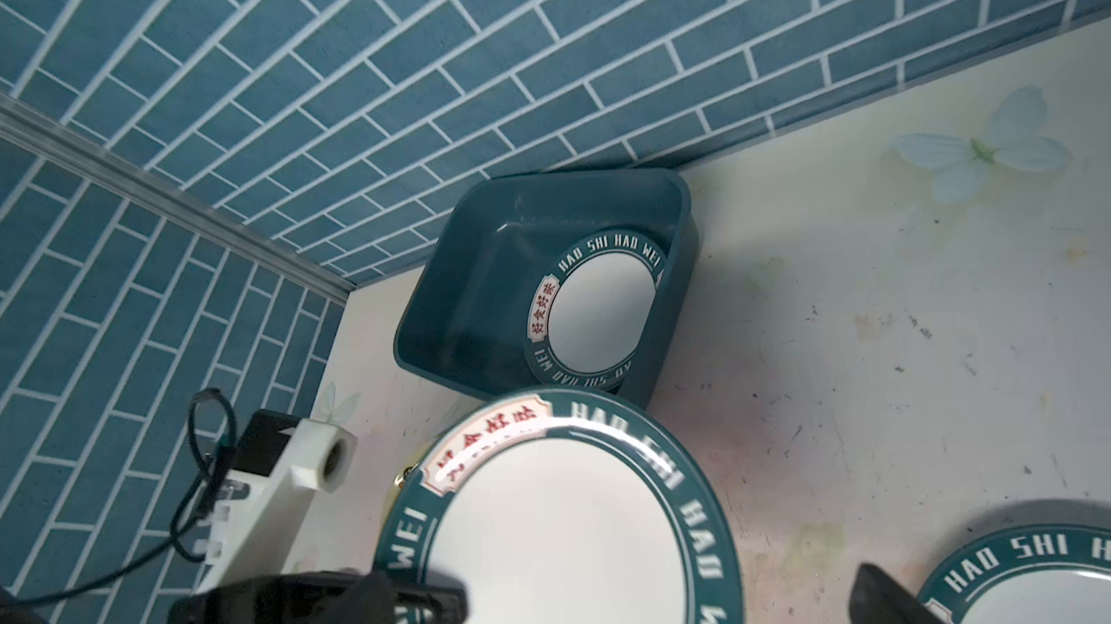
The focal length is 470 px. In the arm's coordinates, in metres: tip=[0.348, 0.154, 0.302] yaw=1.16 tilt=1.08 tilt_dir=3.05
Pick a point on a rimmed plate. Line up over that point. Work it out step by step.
Rimmed plate: pixel (558, 509)
Spot straight below the gripper: (828, 609)
Offset right in the picture ≈ -0.094 m
Offset up in the picture ≈ 0.038 m
Picture right, in the arm's axes = (cos(yaw), sin(yaw)) = (cos(1.16), sin(1.16)) = (0.399, 0.917)
Picture up, in the arm's axes = (-sin(yaw), cos(yaw)) = (-0.917, 0.399)
Move = offset right × picture right + offset up × picture up = -0.094 × (0.399, 0.917) + 0.038 × (-0.917, 0.399) = (-0.072, -0.071) m
New position = tip + move = (0.348, 0.154) + (-0.072, -0.071) = (0.276, 0.083) m
Distance to move = √((-0.072)² + (-0.071)²) = 0.101 m
Lined up to begin with (within 0.02 m)? 0.101 ≥ 0.02, so no
